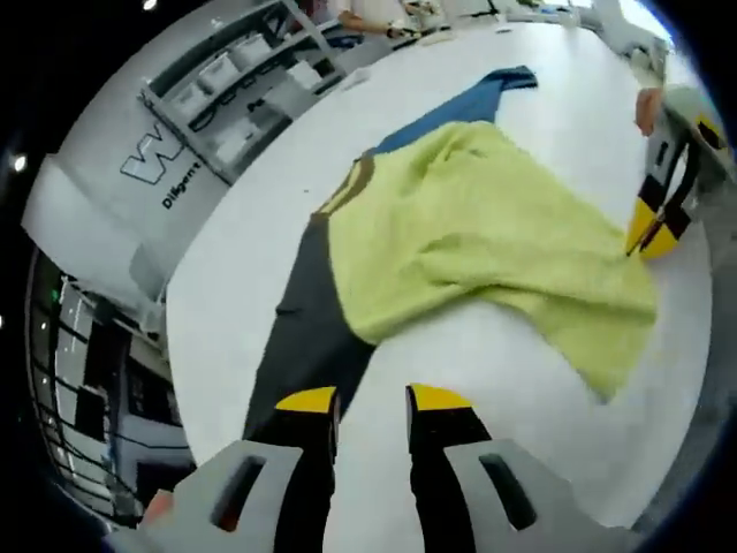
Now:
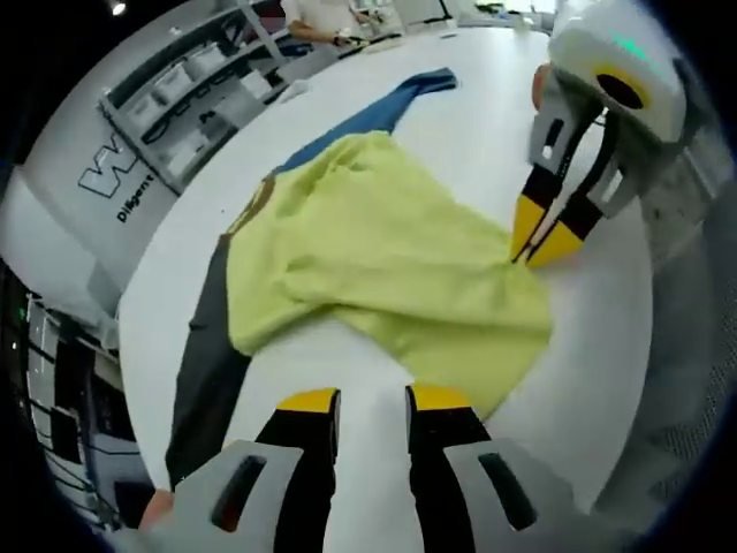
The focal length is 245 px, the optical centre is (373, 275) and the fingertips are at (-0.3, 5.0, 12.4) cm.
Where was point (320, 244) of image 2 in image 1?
[466, 224]
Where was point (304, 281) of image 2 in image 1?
[456, 261]
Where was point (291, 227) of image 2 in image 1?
[415, 207]
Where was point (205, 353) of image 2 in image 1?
[301, 340]
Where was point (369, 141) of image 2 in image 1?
[477, 129]
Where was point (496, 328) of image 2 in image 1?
[623, 311]
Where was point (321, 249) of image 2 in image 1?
[469, 228]
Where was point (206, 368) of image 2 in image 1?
[304, 357]
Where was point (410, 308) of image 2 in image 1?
[564, 290]
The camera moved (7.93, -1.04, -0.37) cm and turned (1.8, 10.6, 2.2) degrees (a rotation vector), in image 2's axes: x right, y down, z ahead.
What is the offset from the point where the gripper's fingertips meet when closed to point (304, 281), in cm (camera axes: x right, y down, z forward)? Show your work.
Same point in image 1: (456, 261)
Lens distortion: small
With the camera's turn undone = (456, 261) rotated by (-1.8, -10.6, -2.2) degrees = (407, 267)
Shift in x = 407 - 304 = 103 px
Pixels from centre = 407 - 373 = 34 px
Depth = (focal length * move right - pixels from centre * move ahead) / shift = (245 * 7.93 - 34 * (-0.37)) / 103 = (1942.85 - (-12.58)) / 103 = 1955.43 / 103 = 19.0 cm
Right of the camera ~ -5.5 cm
Down from the camera ~ 0.5 cm
From the fingertips = (right, down, depth) - fingertips = (-5.5, 0.5, 19.0) - (-0.3, 5.0, 12.4) = (-5.2, -4.5, 6.6) cm
Would the fingertips close on that exact spot? no
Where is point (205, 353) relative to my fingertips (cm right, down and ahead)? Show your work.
Same point in image 1: (301, 340)
Lens distortion: too large to triangulate
Depth by eye ~ 21.4 cm
Right of the camera ~ -18.6 cm
Down from the camera ~ 8.5 cm
From the fingertips = (right, down, depth) - fingertips = (-18.6, 8.5, 21.4) - (-0.3, 5.0, 12.4) = (-18.3, 3.5, 9.0) cm
Would the fingertips close on that exact spot? no
